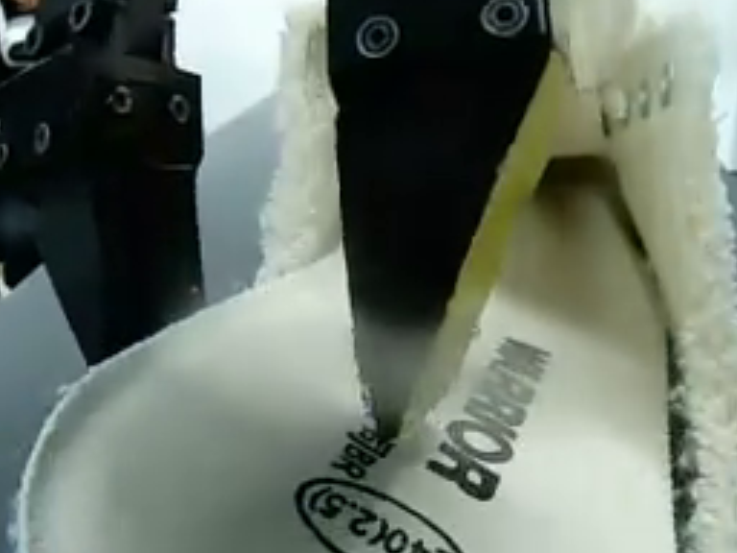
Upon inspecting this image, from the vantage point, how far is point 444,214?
0.179 ft

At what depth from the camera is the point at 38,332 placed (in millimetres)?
219

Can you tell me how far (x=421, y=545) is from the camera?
0.059 metres

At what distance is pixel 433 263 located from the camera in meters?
0.057

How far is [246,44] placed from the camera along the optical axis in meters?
1.444

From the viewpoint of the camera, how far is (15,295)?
252 mm

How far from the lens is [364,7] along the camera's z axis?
0.053 meters

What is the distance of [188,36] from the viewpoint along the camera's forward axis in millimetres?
1465
